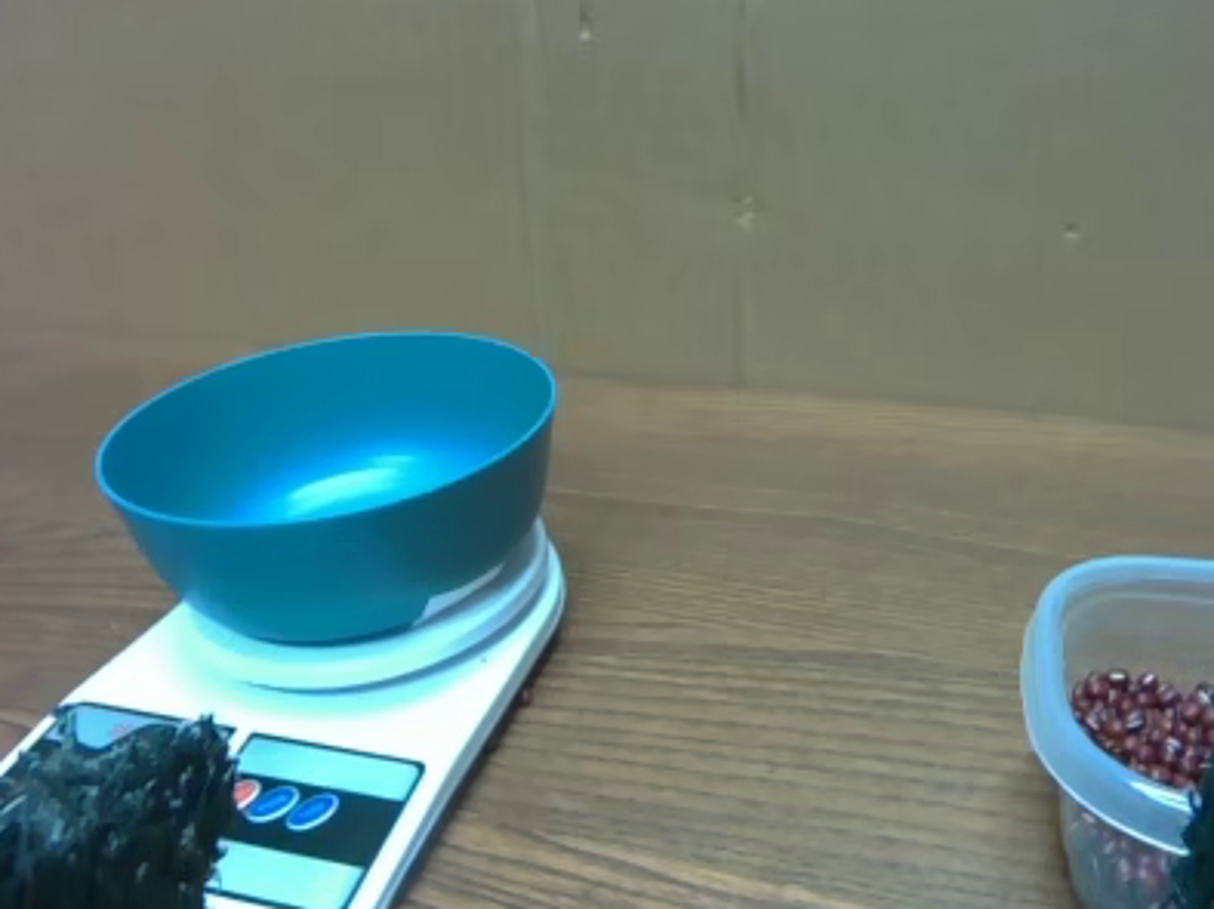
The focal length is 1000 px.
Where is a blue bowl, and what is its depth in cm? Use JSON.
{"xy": [318, 479], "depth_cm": 45.0}
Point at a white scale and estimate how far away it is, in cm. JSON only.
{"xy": [368, 716], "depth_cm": 34.4}
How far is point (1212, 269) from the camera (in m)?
0.55
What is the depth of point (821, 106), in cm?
57.8
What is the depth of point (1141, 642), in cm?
32.8
